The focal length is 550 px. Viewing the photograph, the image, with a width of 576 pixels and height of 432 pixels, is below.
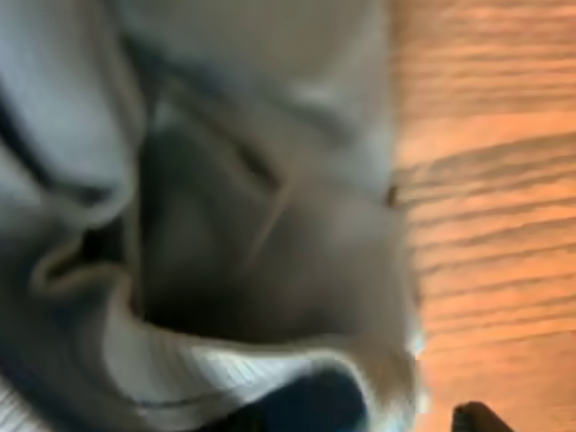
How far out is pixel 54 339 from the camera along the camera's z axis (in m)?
0.092

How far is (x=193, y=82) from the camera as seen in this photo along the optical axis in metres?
0.104

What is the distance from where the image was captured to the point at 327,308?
0.119 metres

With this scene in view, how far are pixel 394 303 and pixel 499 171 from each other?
0.042 meters

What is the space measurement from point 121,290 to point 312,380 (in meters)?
0.035

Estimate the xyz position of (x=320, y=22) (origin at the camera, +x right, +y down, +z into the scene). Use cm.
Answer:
(0.6, -3.5, 9.8)

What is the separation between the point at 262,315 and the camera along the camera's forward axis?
0.384 ft

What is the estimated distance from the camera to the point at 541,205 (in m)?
0.127

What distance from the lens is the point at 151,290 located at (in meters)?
0.114

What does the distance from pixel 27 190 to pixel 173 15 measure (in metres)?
0.037

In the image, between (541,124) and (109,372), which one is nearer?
(109,372)

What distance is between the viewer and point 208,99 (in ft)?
0.347

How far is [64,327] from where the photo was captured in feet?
0.304

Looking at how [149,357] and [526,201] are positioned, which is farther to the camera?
[526,201]

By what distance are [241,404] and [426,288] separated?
73mm

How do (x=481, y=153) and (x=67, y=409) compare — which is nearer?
(x=67, y=409)

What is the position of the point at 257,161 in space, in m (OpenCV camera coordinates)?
(-0.006, -0.011, 0.110)

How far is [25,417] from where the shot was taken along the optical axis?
0.280 feet

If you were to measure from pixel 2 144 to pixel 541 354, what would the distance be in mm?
156

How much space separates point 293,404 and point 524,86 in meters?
0.077

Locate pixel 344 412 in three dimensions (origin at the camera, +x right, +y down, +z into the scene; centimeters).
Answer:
(1.0, 3.5, 9.5)
